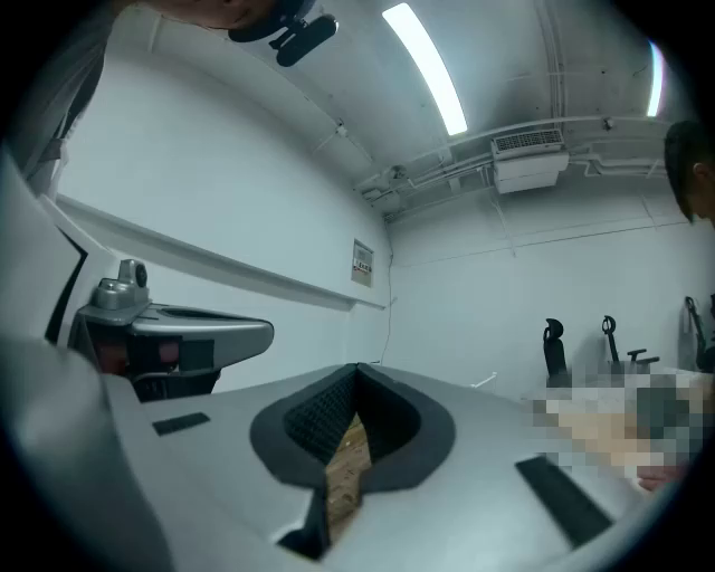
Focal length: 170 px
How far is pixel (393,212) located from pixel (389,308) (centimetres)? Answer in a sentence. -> The vector from pixel (393,212) to pixel (389,308) has a length of 152 centimeters.
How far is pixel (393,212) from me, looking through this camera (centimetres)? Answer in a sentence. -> The picture puts pixel (393,212) at a depth of 256 centimeters.
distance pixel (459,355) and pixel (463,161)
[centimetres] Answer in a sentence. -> Measured in 3D, the distance from pixel (459,355) to pixel (463,161) is 229 centimeters.
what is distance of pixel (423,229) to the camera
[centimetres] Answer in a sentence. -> Along the camera's viewing axis, pixel (423,229) is 237 centimeters out.
